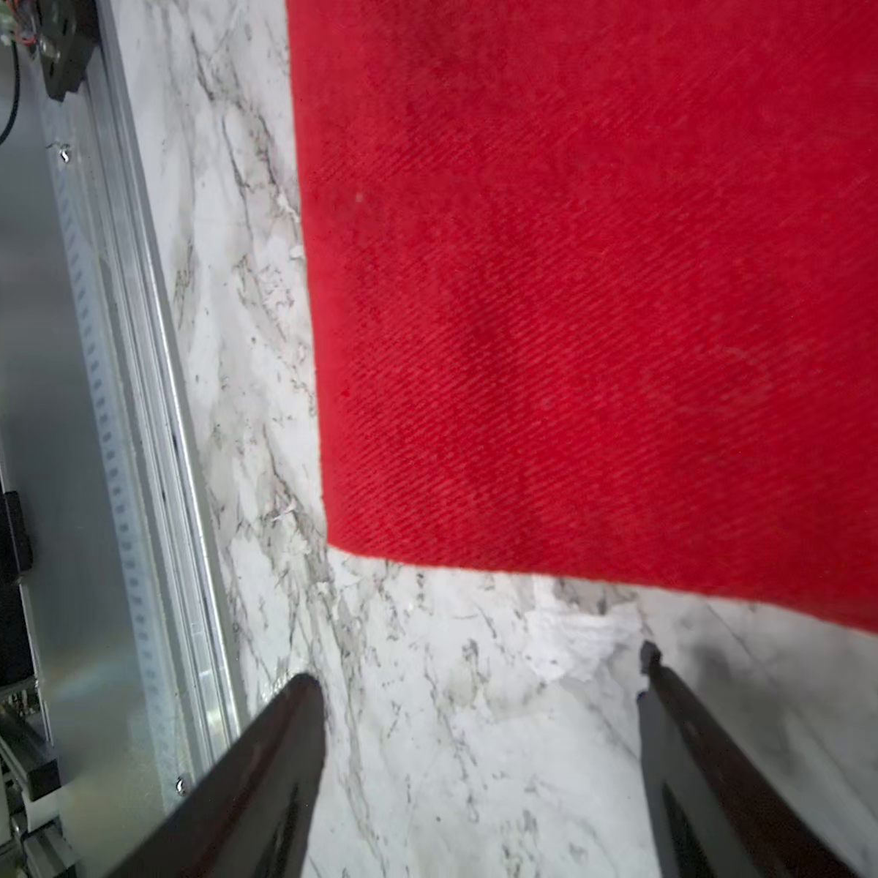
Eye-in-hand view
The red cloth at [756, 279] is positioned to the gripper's right.
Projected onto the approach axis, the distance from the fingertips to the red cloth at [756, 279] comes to 1.5 centimeters.
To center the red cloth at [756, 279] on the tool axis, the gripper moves 4.2 centimeters to the right and 7.3 centimeters up.
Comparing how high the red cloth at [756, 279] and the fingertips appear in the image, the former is higher.
